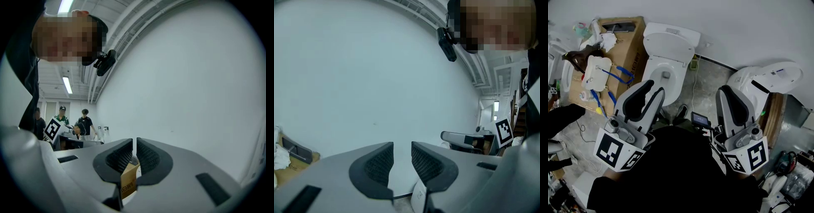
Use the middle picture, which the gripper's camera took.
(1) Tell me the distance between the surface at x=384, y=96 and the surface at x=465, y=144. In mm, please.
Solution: Roughly 628 mm.
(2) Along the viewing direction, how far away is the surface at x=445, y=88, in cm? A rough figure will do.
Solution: It's 109 cm away.
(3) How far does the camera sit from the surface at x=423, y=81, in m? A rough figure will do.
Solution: 0.87 m from the camera.
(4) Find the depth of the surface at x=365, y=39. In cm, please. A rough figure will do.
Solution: 55 cm or so.
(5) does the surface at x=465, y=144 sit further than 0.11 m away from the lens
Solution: Yep.
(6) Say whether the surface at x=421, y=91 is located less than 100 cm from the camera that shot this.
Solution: Yep.
